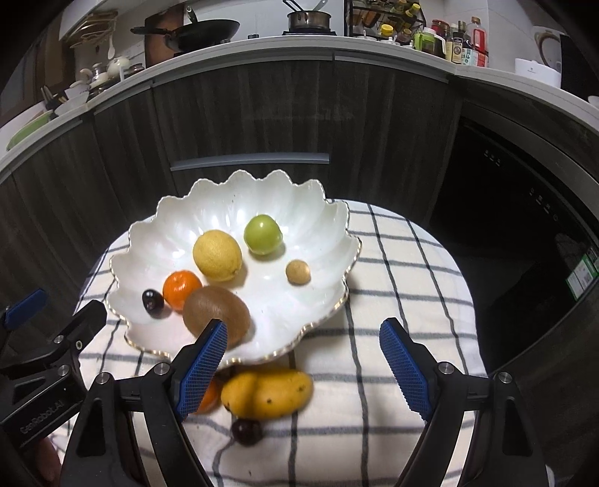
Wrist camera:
Q: Suppose a tracker confused the two and placed the dark cherry seen at (152, 302) at the yellow mango's location. In the image, is its error toward the right or left?
A: right
Q: Which is nearer to bumping into the bottom border of the picture: the green fruit seen at (262, 234) or the kiwi?
A: the kiwi
Q: Would choosing the green fruit seen at (262, 234) be an error if the request was for whichever of the green fruit seen at (262, 234) and the dark cherry seen at (152, 302) is further left in the image?
A: yes
Q: A laser rangefinder at the camera fires one pulse that strikes both the tangerine seen at (181, 286) and the yellow mango. Does the reflection off the tangerine seen at (181, 286) come back later?
A: yes
